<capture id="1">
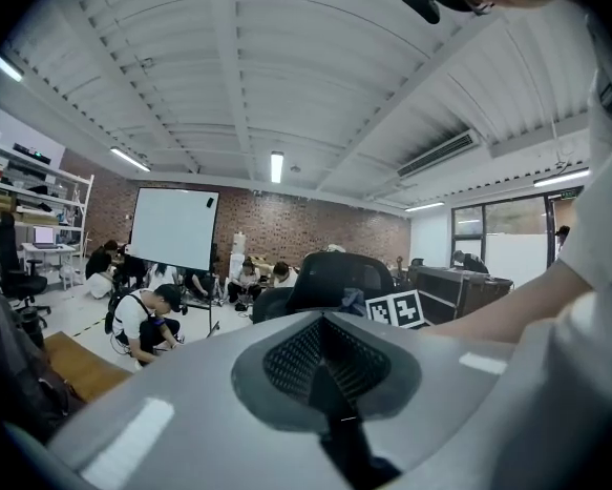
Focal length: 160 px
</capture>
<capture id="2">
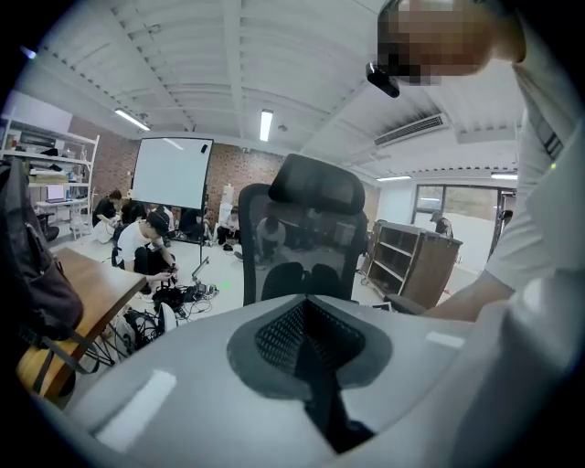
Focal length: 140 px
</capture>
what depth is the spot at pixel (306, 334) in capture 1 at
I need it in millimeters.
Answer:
about 91 mm
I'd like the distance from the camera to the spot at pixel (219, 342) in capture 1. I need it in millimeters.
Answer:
about 70 mm
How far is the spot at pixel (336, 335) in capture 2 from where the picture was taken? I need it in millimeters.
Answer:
about 75 mm
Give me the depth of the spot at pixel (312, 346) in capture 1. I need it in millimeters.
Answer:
about 96 mm
